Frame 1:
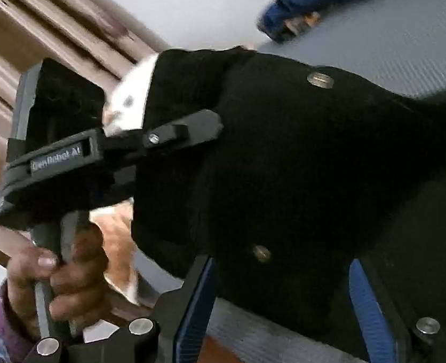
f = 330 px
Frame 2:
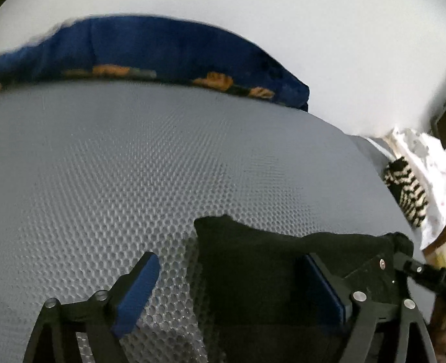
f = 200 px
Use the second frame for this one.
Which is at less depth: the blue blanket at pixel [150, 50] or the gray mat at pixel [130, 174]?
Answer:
gray mat
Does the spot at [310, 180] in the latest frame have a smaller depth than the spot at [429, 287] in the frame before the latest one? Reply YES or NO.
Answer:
NO
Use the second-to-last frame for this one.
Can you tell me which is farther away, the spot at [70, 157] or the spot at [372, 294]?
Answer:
spot at [70, 157]
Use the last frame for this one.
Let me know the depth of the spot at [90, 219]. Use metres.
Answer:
0.119
